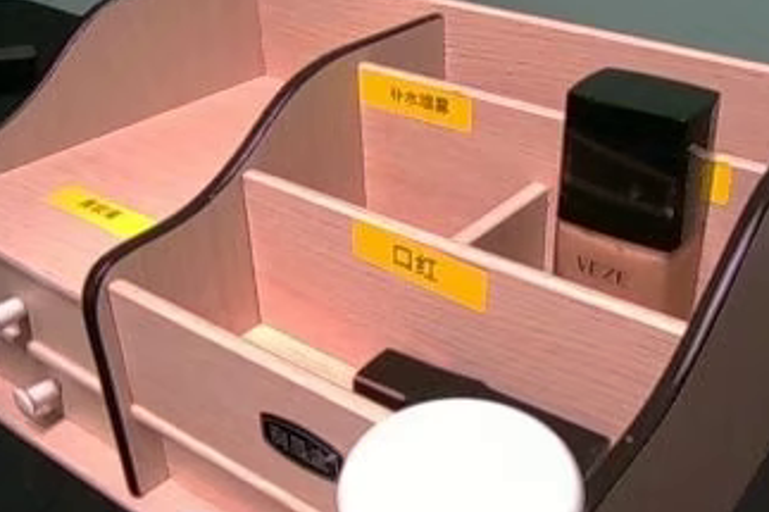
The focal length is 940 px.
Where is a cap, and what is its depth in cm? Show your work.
Location: (636, 125)
Opposite edges: (616, 236), (647, 75)
Span in the image = √((647 − 616)² + (236 − 75)²) = 164 px
Real span ≈ 4.6 cm
Depth = focal length × real span ÷ span in the image = 940 × 4.6 ÷ 164 = 26.4 cm
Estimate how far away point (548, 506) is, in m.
0.131
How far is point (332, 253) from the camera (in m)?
0.297
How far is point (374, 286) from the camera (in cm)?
29.2
